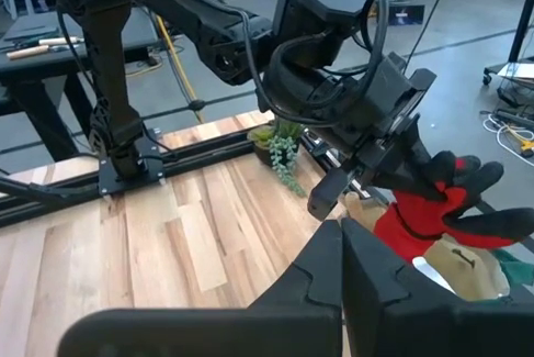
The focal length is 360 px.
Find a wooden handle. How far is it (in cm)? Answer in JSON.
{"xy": [41, 49], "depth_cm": 97.1}
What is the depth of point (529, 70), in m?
2.622
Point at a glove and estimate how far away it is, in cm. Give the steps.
Position in the image: (419, 219)
Edges: (446, 152), (460, 244)
Span in pixels = sqrt((460 - 446)^2 + (244 - 152)^2) = 93 px
Physical span: about 9.5 cm
Distance from the camera = focal length * physical span / span in pixels = 360 * 9.5 / 93 = 36.8 cm
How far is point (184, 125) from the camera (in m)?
2.634
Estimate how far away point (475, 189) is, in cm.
33.6
